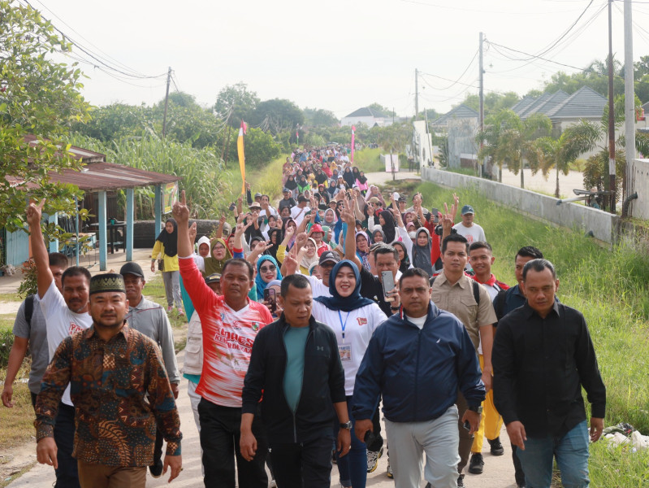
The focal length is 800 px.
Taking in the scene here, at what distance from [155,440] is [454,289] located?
277 cm

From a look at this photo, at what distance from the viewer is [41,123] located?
26.9ft

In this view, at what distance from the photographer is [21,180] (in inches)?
332

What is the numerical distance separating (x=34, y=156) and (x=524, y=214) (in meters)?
17.1

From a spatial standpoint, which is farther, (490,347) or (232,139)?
(232,139)

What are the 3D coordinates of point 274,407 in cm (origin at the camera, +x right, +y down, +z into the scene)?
(-30, 97, 473)

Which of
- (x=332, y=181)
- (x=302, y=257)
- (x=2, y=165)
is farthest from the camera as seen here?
(x=332, y=181)

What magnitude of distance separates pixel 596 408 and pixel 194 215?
24321 mm

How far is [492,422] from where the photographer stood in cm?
662

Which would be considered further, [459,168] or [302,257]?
[459,168]

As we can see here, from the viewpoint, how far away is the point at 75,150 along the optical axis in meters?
20.6

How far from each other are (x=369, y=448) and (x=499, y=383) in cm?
99

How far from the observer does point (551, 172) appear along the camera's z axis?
4728 cm

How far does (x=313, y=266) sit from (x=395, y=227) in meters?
4.07

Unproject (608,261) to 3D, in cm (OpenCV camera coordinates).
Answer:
(506, 31, 1420)

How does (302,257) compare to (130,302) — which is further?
(302,257)

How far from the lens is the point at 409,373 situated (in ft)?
15.3

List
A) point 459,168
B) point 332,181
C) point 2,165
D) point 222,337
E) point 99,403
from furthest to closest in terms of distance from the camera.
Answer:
point 459,168, point 332,181, point 2,165, point 222,337, point 99,403

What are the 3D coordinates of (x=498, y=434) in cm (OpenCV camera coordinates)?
(147, 161, 675)

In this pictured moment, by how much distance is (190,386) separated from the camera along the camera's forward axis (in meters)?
5.93

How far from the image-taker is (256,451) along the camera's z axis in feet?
16.2

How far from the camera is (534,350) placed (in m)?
4.59

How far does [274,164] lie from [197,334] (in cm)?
4787
